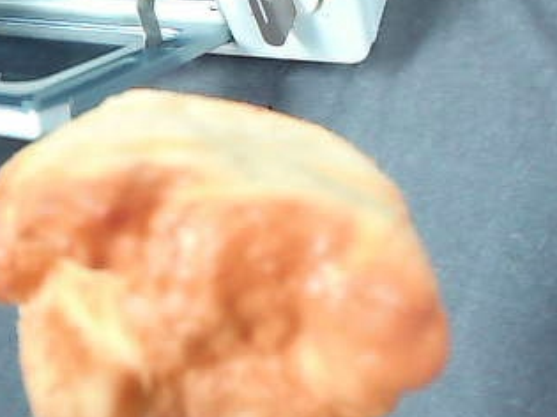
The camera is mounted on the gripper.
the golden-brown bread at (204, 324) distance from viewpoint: 0.07 m
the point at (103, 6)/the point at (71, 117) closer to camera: The point at (71, 117)
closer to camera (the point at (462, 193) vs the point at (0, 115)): The point at (0, 115)
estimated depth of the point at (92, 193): 0.08 m
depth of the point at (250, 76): 0.41 m
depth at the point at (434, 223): 0.36 m
